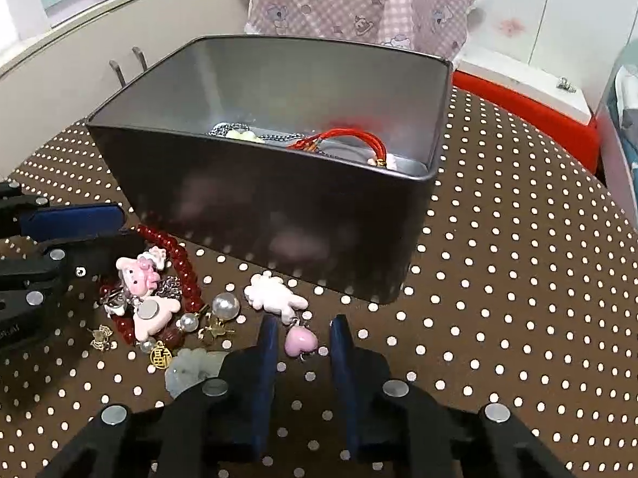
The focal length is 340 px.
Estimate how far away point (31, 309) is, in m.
0.085
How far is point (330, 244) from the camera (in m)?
0.115
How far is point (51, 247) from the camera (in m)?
0.112
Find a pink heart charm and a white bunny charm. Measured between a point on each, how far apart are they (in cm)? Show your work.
Pink heart charm: pixel (301, 340), depth ≈ 12.0 cm
White bunny charm: pixel (265, 292), depth ≈ 13.3 cm
Gap in the image plane ≈ 2.2 cm
Depth gap = 13.3 - 12.0 = 1.3 cm
Total distance = sqrt(gap in the image plane^2 + depth gap^2) = sqrt(2.2^2 + 1.3^2) = 2.6 cm
